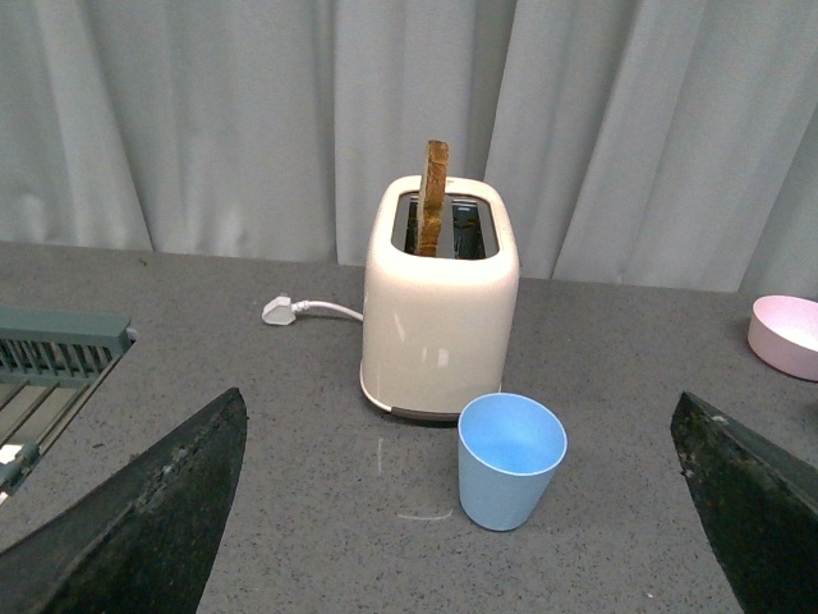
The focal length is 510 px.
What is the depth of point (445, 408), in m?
0.46
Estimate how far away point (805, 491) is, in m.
0.07
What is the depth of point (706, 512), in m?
0.09
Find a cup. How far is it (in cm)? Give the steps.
Location: (513, 438)
Endpoints: (512, 394), (512, 528)
Size in the image = 528 - 394 = 134 px
True size ~ 10.0 cm
Depth = focal length * true size / size in the image = 510 * 10.0 / 134 = 38.1 cm
